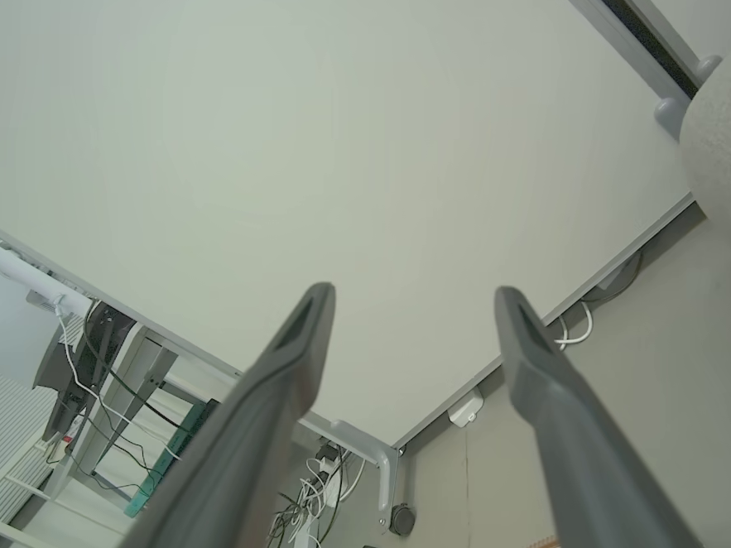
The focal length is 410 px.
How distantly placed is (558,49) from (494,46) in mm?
96

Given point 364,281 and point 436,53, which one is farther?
point 364,281

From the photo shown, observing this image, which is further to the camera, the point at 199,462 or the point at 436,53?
the point at 436,53

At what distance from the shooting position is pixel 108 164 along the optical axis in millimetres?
782

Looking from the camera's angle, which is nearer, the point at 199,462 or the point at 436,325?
the point at 199,462

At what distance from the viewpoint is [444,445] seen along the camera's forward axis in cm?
99.2

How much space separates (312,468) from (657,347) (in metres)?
1.332

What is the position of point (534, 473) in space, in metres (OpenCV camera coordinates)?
(0.303, 0.363, 0.696)

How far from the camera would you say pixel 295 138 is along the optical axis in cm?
70.5

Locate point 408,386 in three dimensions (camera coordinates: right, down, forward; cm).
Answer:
(10.0, 26.6, 94.9)

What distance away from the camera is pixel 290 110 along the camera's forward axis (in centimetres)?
68.3

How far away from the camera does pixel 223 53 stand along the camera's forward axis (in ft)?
2.156

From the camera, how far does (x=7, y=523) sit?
86.44 inches

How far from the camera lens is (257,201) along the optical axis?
2.533 ft

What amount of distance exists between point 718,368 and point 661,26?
50.8 centimetres

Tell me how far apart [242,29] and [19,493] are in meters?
2.786

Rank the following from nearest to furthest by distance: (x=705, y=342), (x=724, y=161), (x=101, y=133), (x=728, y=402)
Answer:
(x=724, y=161) < (x=728, y=402) < (x=705, y=342) < (x=101, y=133)

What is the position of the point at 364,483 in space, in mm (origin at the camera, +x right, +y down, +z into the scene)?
(-3, 646, 1248)

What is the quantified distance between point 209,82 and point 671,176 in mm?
786

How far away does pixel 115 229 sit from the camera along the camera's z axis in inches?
33.43

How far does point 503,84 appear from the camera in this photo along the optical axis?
61.0cm

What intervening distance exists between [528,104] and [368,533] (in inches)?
42.70

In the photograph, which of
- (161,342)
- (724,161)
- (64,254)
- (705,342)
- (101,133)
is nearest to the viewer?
(724,161)
